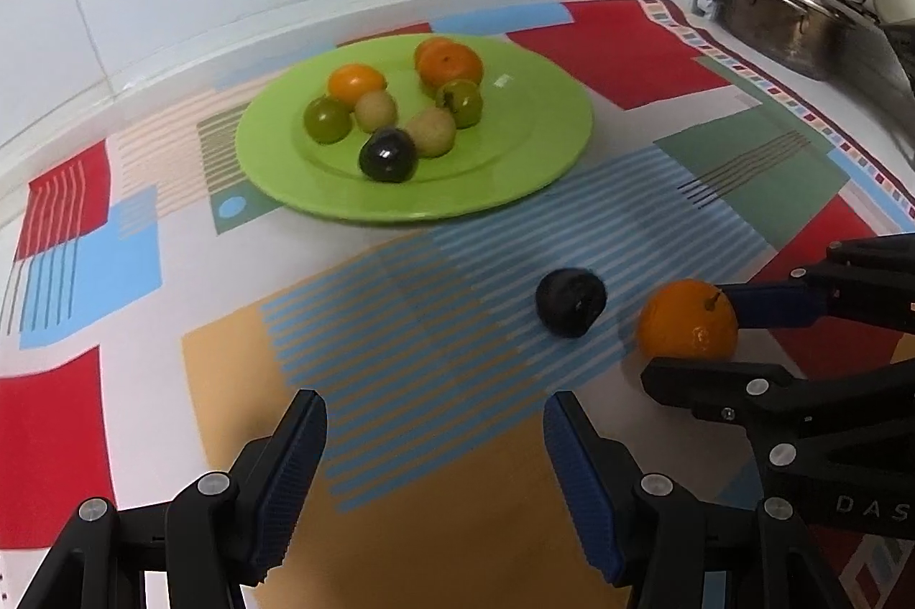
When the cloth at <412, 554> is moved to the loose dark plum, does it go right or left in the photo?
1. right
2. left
1. right
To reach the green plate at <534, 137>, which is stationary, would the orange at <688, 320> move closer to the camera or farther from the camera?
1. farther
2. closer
1. farther
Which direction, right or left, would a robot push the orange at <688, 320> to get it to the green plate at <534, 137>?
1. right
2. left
2. left
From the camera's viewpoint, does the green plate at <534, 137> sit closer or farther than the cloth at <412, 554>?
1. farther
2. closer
1. farther
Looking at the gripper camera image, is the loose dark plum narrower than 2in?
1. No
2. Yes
2. Yes
